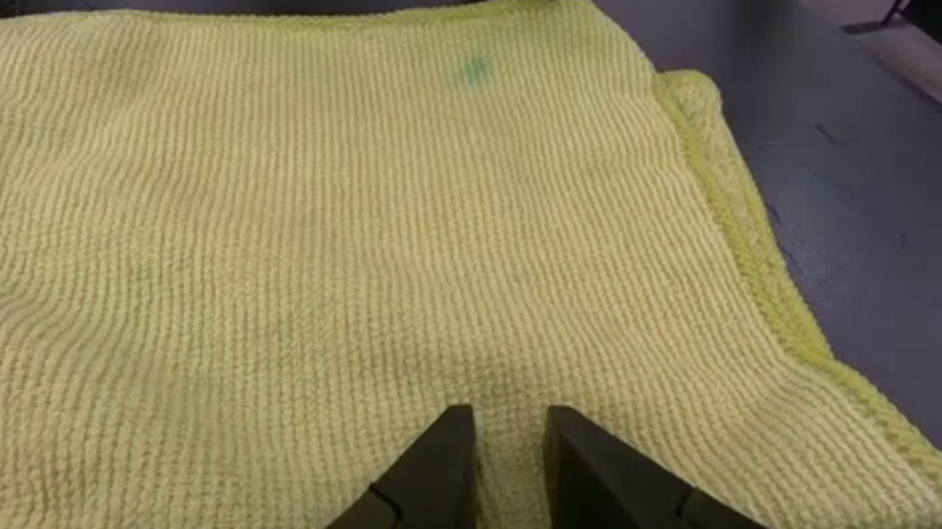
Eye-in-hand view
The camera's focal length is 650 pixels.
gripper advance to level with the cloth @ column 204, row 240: 3.1 cm.
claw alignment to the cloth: 6.0 cm left, 2.8 cm up.
